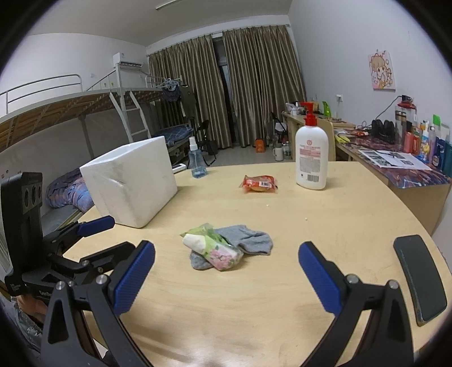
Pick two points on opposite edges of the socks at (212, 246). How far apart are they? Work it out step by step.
Physical span ≈ 7.7 cm
Opposite edges: (190, 230), (236, 264)
Apparent span = √((236 − 190)² + (264 − 230)²) = 57 px
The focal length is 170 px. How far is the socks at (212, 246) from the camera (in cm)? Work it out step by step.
Depth = focal length × physical span / apparent span = 170 × 7.7 / 57 = 23.0 cm
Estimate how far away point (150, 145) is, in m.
0.35
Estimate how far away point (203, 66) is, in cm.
292.6
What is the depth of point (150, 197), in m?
0.36
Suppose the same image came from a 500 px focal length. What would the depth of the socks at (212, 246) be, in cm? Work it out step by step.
Depth = focal length × physical span / apparent span = 500 × 7.7 / 57 = 67.5 cm
